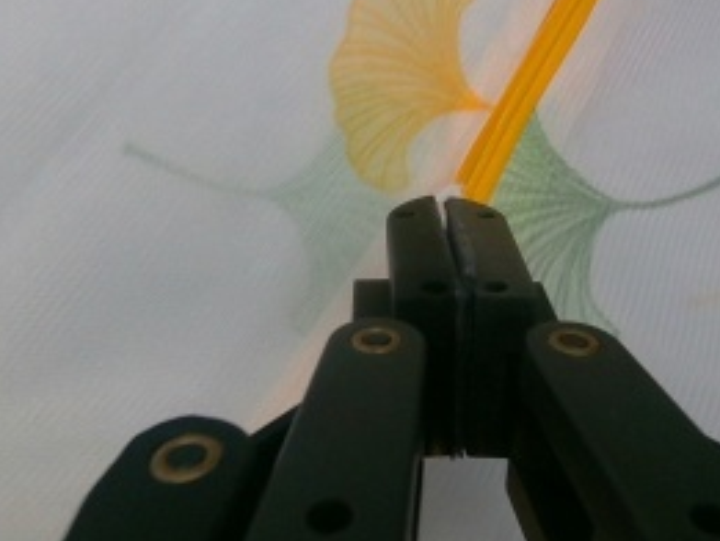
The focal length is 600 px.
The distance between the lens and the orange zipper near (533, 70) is 13.2 centimetres.
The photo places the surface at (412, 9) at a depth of 13.6 centimetres.
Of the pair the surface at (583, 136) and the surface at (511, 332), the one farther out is the surface at (583, 136).
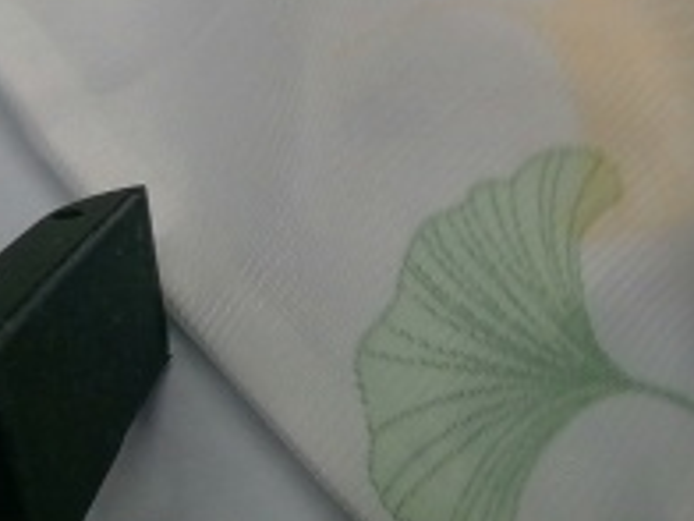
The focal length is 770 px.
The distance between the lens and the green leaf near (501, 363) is 9.2 centimetres.
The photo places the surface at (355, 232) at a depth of 9.8 centimetres.
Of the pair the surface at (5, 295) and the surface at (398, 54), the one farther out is the surface at (398, 54).
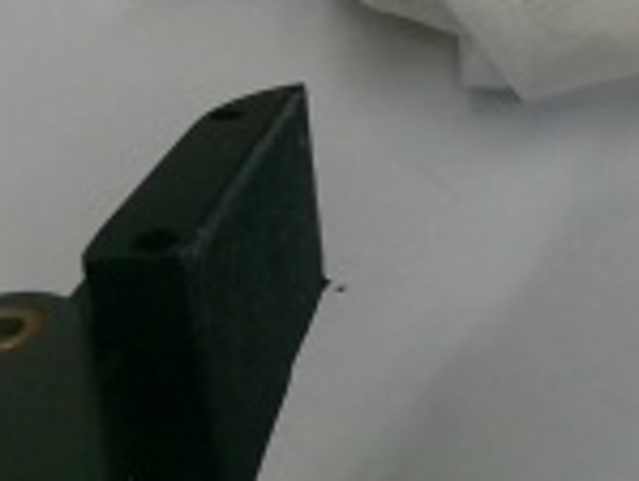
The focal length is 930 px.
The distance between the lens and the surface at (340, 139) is 17.1 centimetres.
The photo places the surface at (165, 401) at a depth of 8.2 centimetres.
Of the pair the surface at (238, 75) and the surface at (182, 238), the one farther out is the surface at (238, 75).
